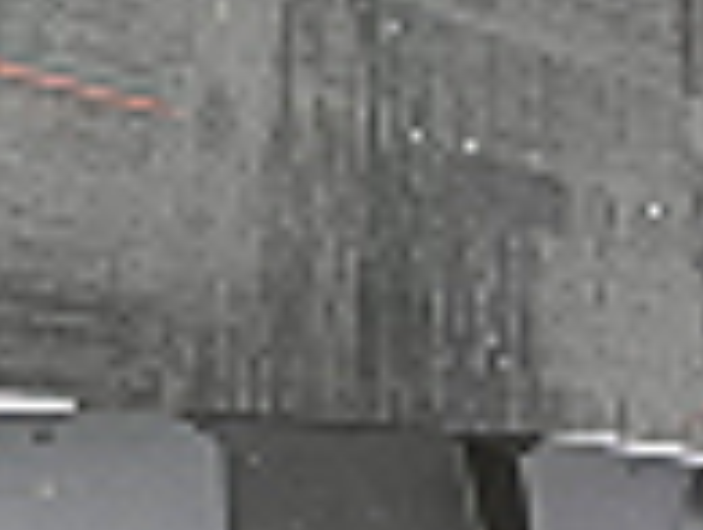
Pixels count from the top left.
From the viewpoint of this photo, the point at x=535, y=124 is 42 in away.
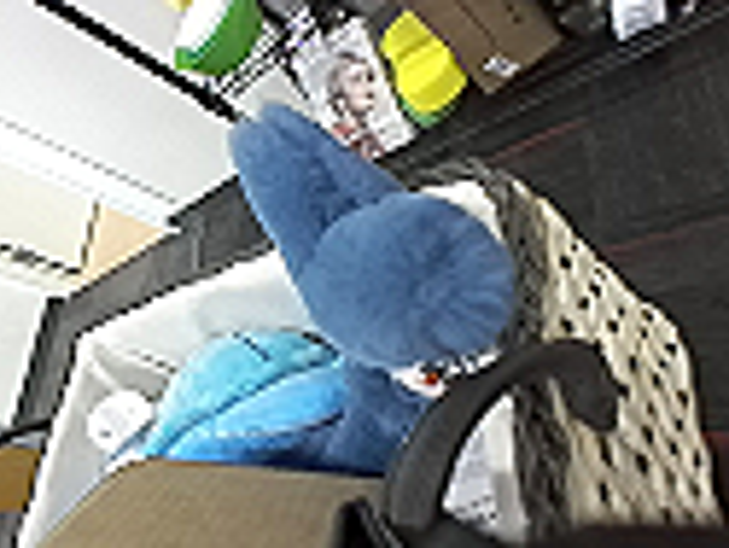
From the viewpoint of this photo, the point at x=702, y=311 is 33 in away.
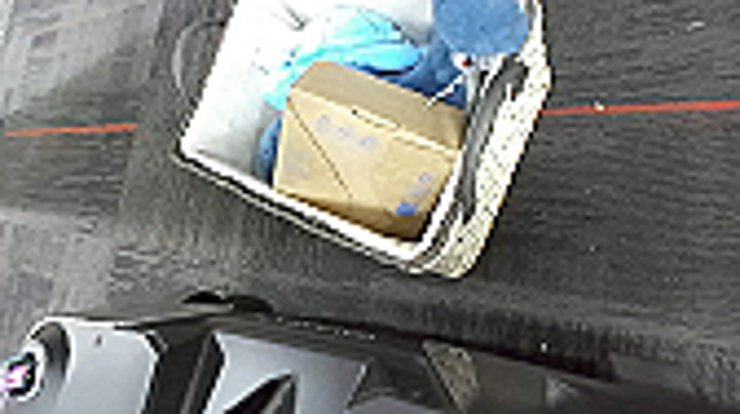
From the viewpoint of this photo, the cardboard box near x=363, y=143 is 14 in away.
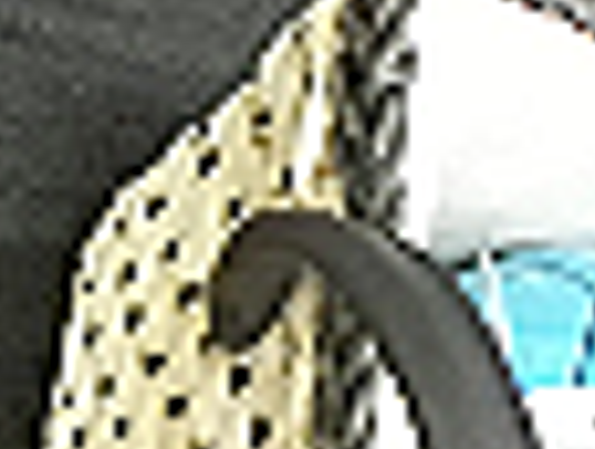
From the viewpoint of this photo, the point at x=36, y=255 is 13 in away.
